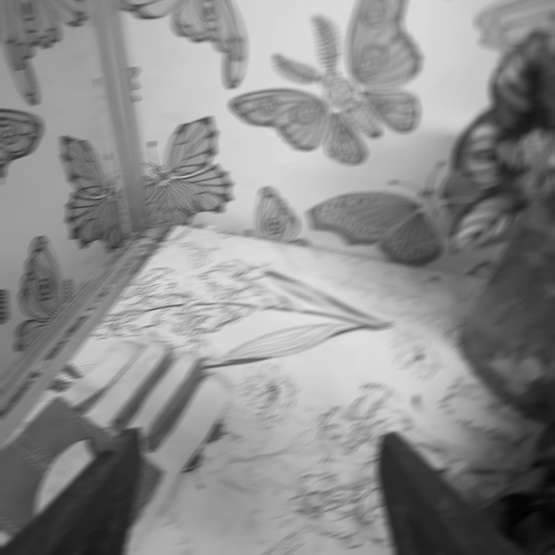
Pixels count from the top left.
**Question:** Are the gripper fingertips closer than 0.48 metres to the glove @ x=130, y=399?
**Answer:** Yep

